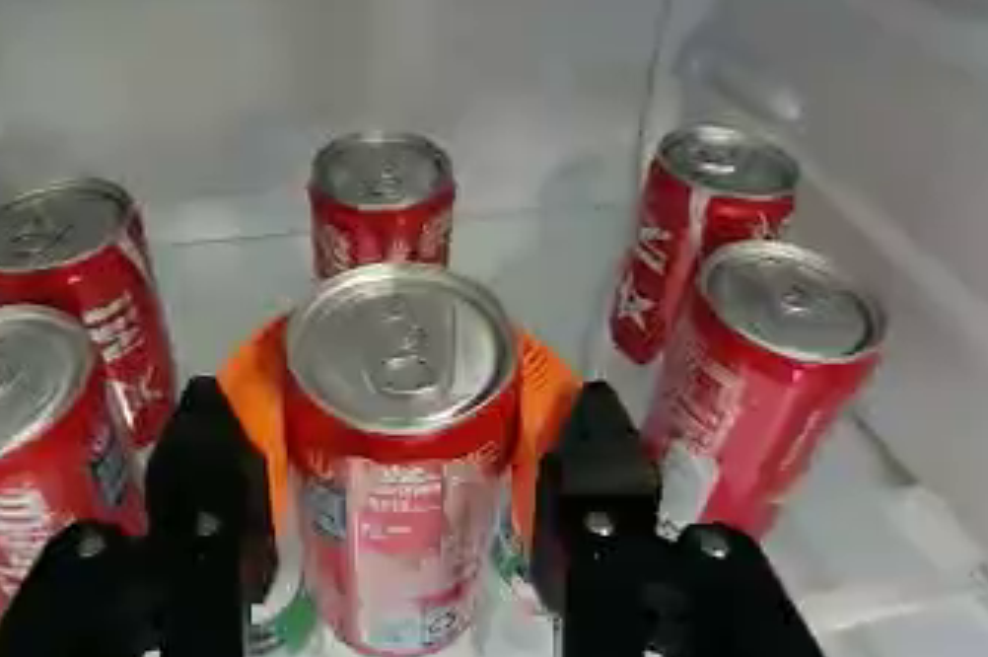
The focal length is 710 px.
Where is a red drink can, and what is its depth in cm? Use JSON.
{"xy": [377, 182], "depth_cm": 26.5}
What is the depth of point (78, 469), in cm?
18.7
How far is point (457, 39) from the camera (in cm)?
38.7
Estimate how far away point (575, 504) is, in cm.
12.9
